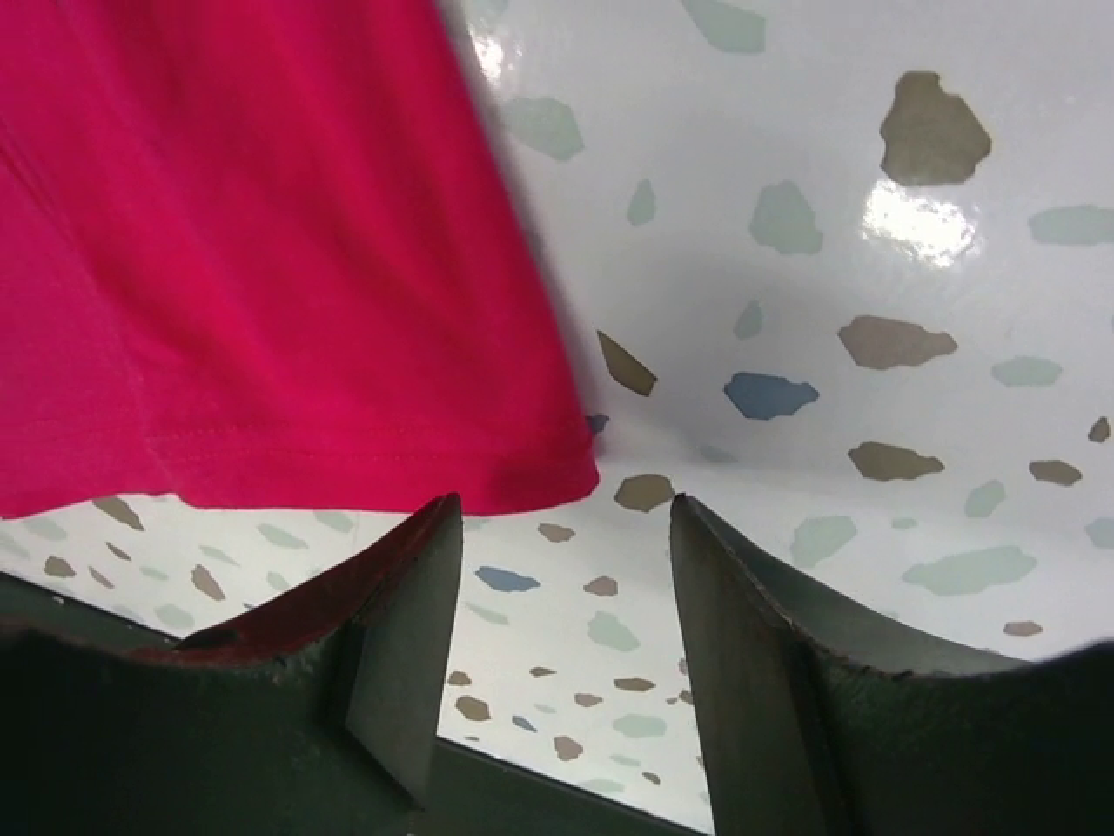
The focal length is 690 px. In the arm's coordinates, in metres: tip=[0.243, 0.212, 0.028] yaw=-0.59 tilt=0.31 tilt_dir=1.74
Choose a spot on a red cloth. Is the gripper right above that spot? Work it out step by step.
Red cloth: pixel (272, 300)
Going straight down, the gripper lands at: (580, 462)
Offset right in the picture ≈ -0.067 m
Offset up in the picture ≈ 0.037 m
Picture right, in the arm's axes = (cos(yaw), sin(yaw)) = (cos(-0.59), sin(-0.59)) = (0.831, -0.556)
Picture up, in the arm's axes = (-sin(yaw), cos(yaw)) = (0.556, 0.831)
Move = offset right * picture right + offset up * picture up = -0.067 * (0.831, -0.556) + 0.037 * (0.556, 0.831) = (-0.035, 0.068) m
Goal = tip + move = (0.243, 0.212) + (-0.035, 0.068) = (0.208, 0.280) m
Distance to move = sqrt((-0.035)^2 + 0.068^2) = 0.076 m
Lined up (within 0.02 m)? 0.076 >= 0.02, so no
